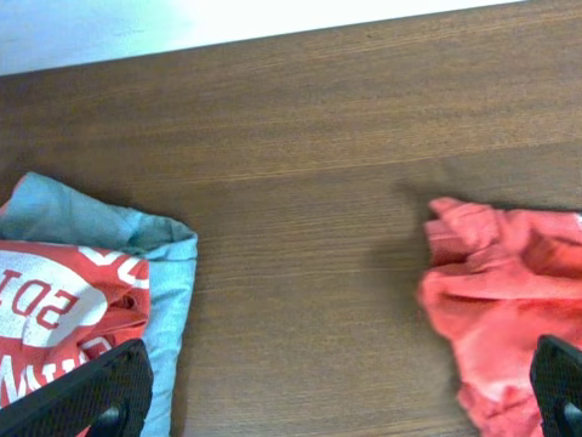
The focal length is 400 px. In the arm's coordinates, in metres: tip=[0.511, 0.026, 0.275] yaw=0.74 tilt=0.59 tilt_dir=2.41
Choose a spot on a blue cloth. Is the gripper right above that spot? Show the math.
Blue cloth: at (50, 214)
Where the gripper would land: (363, 292)
Error right in the picture ≈ -0.285 m
Error up in the picture ≈ 0.067 m
Picture right, in the arm's axes = (cos(yaw), sin(yaw)) = (cos(0.74), sin(0.74)) = (0.738, 0.674)
Picture up, in the arm's axes = (-sin(yaw), cos(yaw)) = (-0.674, 0.738)
Move = error right × picture right + error up × picture up = -0.285 × (0.738, 0.674) + 0.067 × (-0.674, 0.738) = (-0.255, -0.143) m
Target = tip + move = (0.511, 0.026) + (-0.255, -0.143) = (0.256, -0.117) m
Distance to move = √((-0.255)² + (-0.143)²) = 0.292 m
Lined up (within 0.02 m)? 0.292 ≥ 0.02, so no
